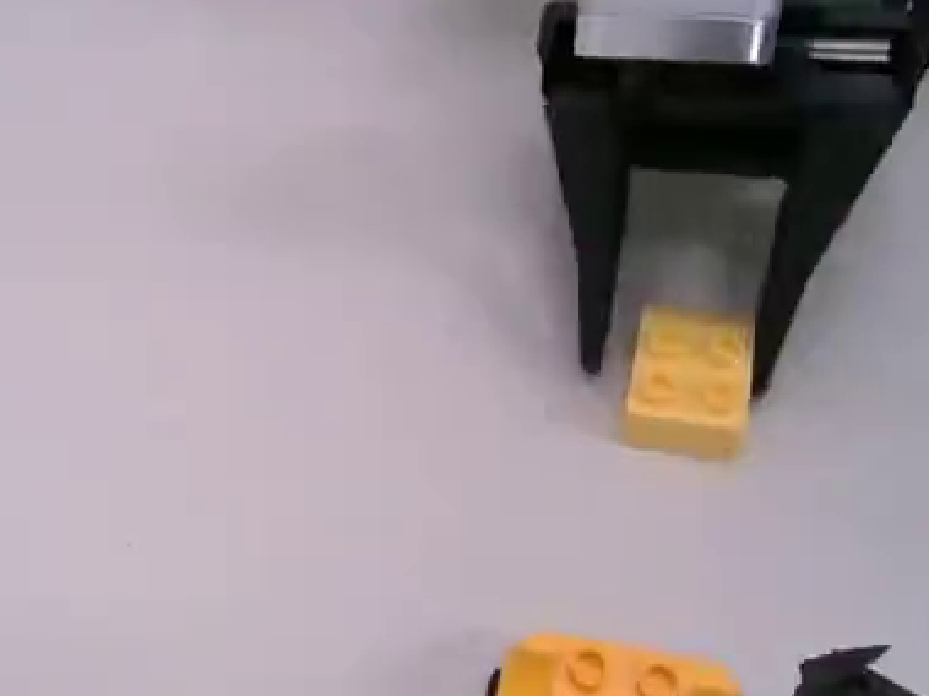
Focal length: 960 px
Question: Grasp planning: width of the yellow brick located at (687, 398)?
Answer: Probably around 31 millimetres.

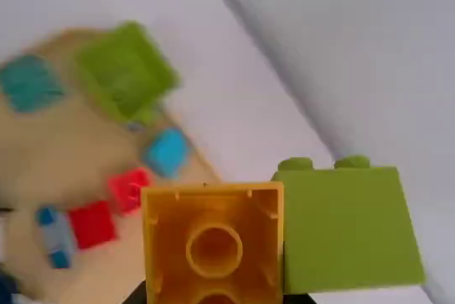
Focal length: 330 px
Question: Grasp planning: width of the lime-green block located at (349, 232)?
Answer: Probably around 32 millimetres.

